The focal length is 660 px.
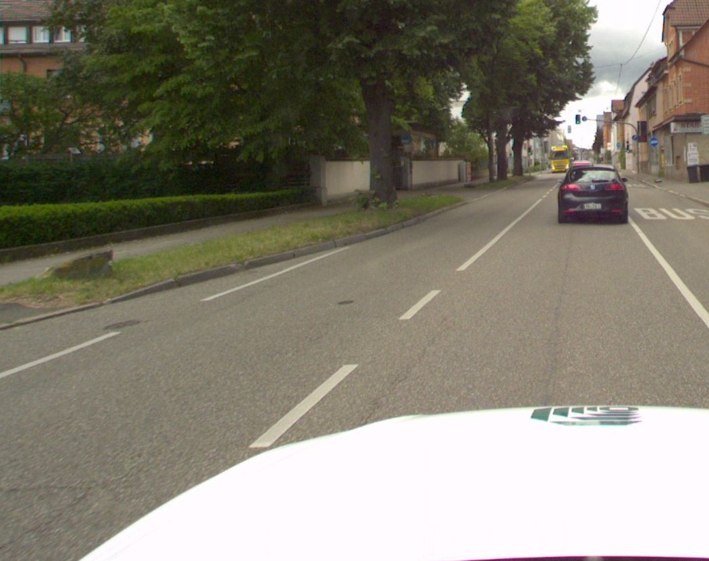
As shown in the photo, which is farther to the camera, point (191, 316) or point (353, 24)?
point (353, 24)

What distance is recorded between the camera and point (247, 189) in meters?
26.5

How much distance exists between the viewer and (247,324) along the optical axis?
778 cm

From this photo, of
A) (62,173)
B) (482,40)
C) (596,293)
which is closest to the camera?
(596,293)

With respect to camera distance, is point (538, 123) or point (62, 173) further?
point (538, 123)

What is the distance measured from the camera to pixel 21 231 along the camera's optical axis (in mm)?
14147

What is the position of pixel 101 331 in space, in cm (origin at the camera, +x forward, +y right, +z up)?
(847, -248, -44)

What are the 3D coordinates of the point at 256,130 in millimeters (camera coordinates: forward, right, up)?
(22372, -2896, 4679)

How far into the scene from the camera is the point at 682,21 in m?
36.0

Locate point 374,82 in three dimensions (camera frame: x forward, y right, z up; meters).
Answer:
(16.87, 0.46, 4.88)

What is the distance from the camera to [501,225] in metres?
15.7

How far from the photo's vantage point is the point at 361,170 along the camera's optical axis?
29930mm

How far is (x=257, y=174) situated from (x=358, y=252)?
46.3 feet

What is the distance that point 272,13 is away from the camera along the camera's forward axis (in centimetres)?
1913

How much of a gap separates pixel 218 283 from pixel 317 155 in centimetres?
1538

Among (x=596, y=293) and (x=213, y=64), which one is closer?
(x=596, y=293)

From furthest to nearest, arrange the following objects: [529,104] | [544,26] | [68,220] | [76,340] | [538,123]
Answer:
[538,123], [529,104], [544,26], [68,220], [76,340]

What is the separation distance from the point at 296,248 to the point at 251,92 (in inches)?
555

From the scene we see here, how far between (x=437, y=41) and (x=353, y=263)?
6815 millimetres

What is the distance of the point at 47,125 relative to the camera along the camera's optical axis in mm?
32769

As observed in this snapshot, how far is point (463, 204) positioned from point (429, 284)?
17366mm

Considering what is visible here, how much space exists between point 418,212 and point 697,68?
79.8 feet

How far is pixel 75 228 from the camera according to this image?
50.4 ft
